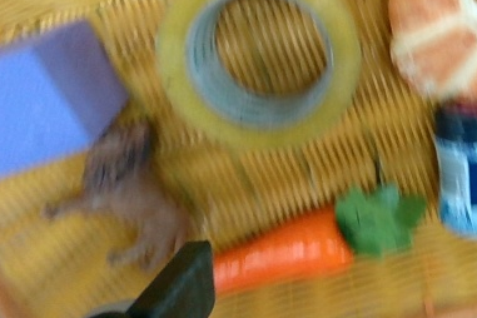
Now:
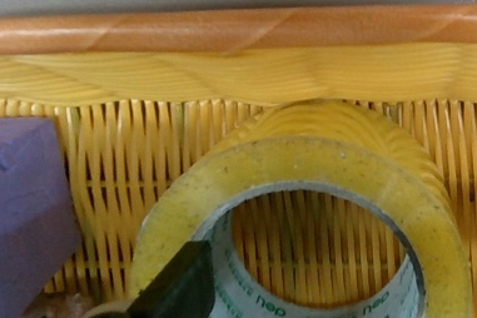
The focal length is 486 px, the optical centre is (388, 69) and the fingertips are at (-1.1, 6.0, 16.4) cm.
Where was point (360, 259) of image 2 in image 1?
[305, 54]
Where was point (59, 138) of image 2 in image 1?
[94, 31]
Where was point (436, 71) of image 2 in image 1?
out of view
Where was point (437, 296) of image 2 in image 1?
[338, 38]
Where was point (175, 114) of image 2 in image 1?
out of view
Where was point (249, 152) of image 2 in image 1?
out of view
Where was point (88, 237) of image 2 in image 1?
[133, 94]
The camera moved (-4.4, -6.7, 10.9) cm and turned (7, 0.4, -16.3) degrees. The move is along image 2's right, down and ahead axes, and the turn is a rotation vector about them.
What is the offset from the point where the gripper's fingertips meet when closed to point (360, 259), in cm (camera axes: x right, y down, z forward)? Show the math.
Match in image 1: (305, 54)
Lens distortion: small
With the camera's turn undone = (305, 54) rotated by (-7, -0.4, 16.3) degrees = (301, 89)
Disparity in y = 89 − 259 = -170 px
Pixels from centre = 89 − 69 = 20 px
Depth = (focal length × move down − pixels from centre × move ahead) ÷ disparity = (486 × (-6.7) − 20 × 10.9) ÷ (-170) = (-3256.2 − 218) ÷ (-170) = -3474.2 ÷ (-170) = 20.4 cm
Right of the camera = (x − centre x) × depth ÷ focal length = (360 − 388) × 20.4 ÷ 486 = -1.2 cm
Down from the camera = (y − centre y) × depth ÷ focal length = (259 − 69) × 20.4 ÷ 486 = 8.0 cm
Offset = (right, down, depth) − fingertips = (-1.2, 8.0, 20.4) − (-1.1, 6.0, 16.4) = (-0.1, 2.0, 4.0) cm
Between the fingers? no
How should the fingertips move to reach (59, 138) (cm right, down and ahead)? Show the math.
Match in image 1: (94, 31)
Lens distortion: small
With the camera's turn undone = (94, 31) rotated by (-7, -0.4, 16.3) degrees = (107, 9)
Disparity in y = 9 − 138 = -129 px
Pixels from centre = 9 − 69 = -60 px
Depth = (focal length × move down − pixels from centre × move ahead) ÷ disparity = (486 × (-6.7) − (-60) × 10.9) ÷ (-129) = (-3256.2 − (-654)) ÷ (-129) = -2602.2 ÷ (-129) = 20.2 cm
Right of the camera = (x − centre x) × depth ÷ focal length = (59 − 388) × 20.2 ÷ 486 = -13.7 cm
Down from the camera = (y − centre y) × depth ÷ focal length = (138 − 69) × 20.2 ÷ 486 = 2.9 cm
Offset = (right, down, depth) − fingertips = (-13.7, 2.9, 20.2) − (-1.1, 6.0, 16.4) = (-12.6, -3.1, 3.8) cm
Between the fingers? no
